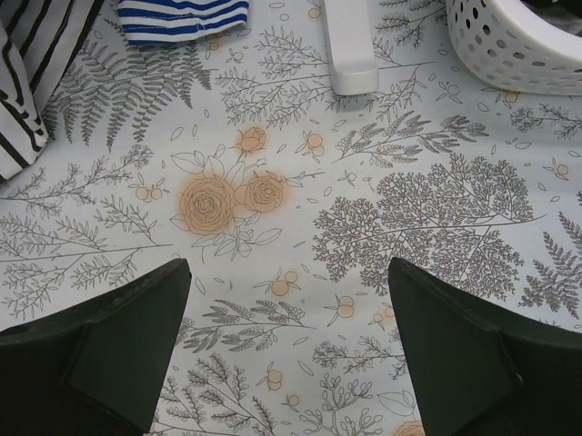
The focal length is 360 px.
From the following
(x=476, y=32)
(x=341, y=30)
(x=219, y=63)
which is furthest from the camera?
(x=219, y=63)

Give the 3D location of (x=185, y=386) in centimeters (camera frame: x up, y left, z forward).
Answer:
(-11.3, 7.3, 24.4)

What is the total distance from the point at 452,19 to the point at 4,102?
301 millimetres

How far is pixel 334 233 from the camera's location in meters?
0.249

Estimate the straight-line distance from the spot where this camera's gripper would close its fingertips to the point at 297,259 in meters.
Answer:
0.100

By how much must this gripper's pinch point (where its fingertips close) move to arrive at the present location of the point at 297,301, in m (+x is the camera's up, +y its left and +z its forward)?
(-0.035, -0.006, 0.097)

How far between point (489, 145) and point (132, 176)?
25.6 cm

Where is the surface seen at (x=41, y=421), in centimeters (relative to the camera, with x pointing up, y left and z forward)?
(-3.7, 4.6, 6.6)

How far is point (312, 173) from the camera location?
253mm

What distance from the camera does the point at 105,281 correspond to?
25.1 cm

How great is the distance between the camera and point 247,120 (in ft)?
0.844

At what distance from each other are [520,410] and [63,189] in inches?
11.38

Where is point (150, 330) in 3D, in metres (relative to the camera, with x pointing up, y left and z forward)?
(-0.033, 0.043, 0.108)

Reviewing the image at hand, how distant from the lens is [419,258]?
24.6 centimetres

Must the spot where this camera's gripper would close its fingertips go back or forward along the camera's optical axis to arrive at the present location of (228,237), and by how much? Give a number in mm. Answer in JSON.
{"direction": "forward", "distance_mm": 102}

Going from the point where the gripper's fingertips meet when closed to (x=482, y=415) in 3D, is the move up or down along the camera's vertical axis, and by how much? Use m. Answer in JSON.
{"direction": "down", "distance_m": 0.023}

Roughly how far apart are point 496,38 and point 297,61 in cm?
12.8

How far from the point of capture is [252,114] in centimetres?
25.8

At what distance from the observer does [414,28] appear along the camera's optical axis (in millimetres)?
259

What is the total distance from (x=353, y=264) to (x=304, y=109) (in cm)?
11.6

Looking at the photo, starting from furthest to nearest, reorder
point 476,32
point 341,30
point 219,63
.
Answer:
1. point 219,63
2. point 341,30
3. point 476,32

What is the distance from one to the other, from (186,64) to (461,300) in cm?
24.8

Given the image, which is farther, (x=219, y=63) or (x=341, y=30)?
(x=219, y=63)

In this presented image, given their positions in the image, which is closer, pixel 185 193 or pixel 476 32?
pixel 476 32

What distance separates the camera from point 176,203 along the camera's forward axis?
0.254m

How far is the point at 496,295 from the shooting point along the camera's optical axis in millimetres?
243

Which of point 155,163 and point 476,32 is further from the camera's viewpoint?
point 155,163
